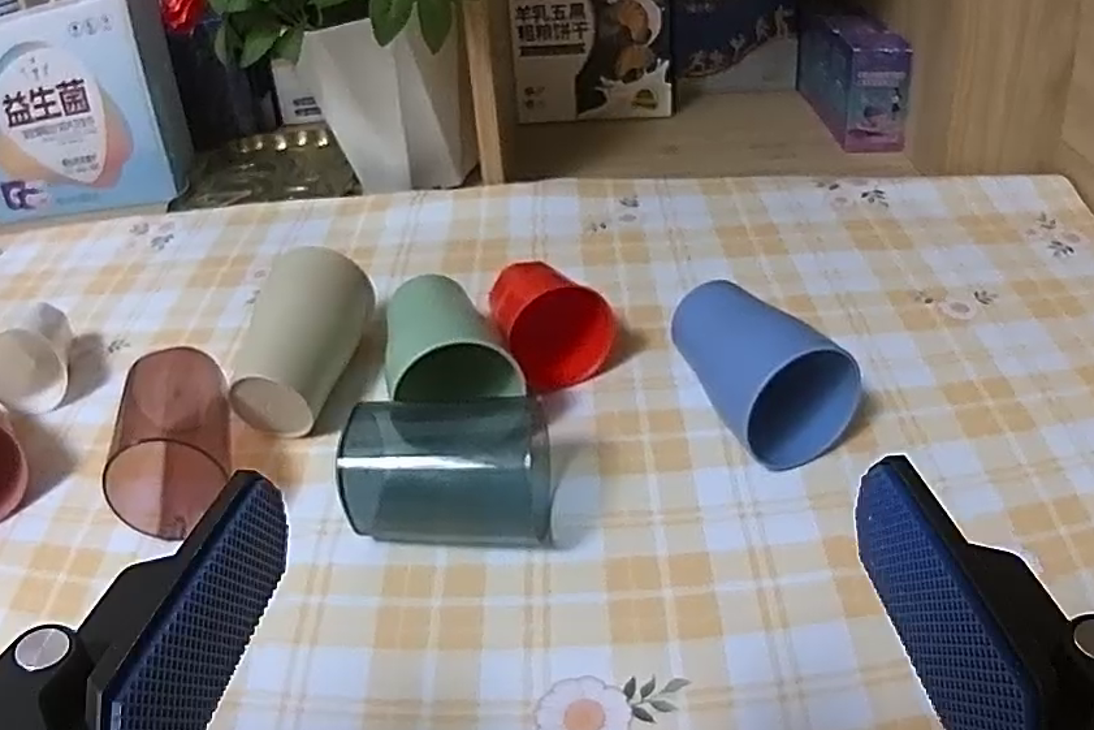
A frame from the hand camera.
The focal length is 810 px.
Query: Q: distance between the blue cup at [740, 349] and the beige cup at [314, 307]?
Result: about 24.3cm
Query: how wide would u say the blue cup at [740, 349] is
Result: about 6.3cm
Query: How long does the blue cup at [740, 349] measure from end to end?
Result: about 11.7cm
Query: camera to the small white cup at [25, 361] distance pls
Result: about 45.7cm
